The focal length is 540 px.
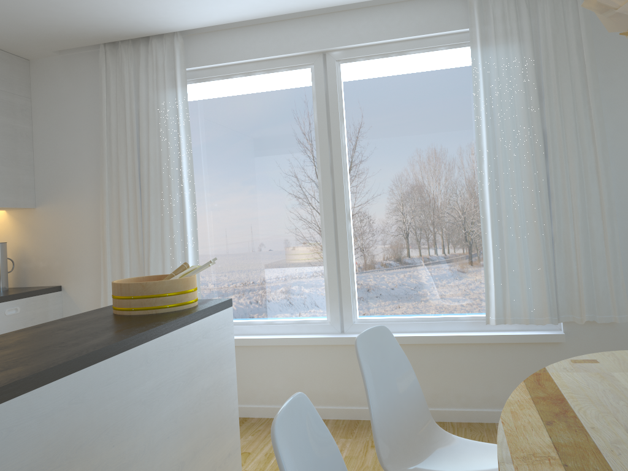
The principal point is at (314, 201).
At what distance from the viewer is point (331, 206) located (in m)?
3.68

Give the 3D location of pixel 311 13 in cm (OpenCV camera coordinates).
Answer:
(-2, -128, 368)

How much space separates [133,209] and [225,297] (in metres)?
0.91

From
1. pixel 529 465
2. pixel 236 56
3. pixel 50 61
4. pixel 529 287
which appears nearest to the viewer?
pixel 529 465

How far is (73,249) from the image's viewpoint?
4081 millimetres

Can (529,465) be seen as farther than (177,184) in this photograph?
No

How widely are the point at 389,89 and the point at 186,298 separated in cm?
202

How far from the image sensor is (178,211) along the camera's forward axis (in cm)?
383

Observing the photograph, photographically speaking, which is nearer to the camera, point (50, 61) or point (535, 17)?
point (535, 17)

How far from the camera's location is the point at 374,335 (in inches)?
77.4

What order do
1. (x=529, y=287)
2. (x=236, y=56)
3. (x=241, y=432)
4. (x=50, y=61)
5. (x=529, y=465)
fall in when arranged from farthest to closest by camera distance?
(x=50, y=61) > (x=236, y=56) > (x=241, y=432) > (x=529, y=287) > (x=529, y=465)

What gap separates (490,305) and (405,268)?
1.90 feet

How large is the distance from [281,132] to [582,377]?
2546 mm

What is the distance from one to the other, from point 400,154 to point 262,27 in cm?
130

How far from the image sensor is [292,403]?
3.97 feet

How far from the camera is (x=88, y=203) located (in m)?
4.06

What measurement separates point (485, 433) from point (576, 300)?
945 mm

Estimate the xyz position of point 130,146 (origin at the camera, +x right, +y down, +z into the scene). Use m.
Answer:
(-1.32, -0.39, 3.92)

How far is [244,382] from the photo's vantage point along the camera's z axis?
3732 mm

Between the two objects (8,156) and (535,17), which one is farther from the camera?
(8,156)

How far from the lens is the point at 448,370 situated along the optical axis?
135 inches

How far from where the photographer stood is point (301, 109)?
3.79 m

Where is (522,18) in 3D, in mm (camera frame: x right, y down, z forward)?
(1270, -1118, 3312)
